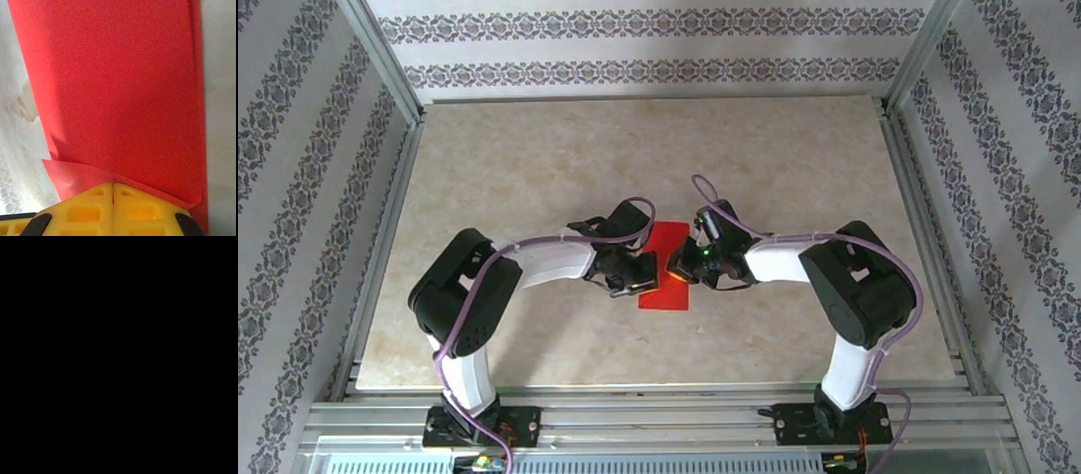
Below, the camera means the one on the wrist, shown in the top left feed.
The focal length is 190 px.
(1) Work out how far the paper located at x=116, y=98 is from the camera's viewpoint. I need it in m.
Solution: Its depth is about 0.075 m.
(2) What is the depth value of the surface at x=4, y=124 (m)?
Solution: It's 0.187 m away.
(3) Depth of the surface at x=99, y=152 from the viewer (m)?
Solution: Looks like 0.092 m.
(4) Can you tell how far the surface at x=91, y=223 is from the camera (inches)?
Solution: It's roughly 2.3 in from the lens.
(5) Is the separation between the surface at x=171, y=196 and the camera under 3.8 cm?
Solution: No
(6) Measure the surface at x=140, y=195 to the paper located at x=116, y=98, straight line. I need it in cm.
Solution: ~3.9 cm
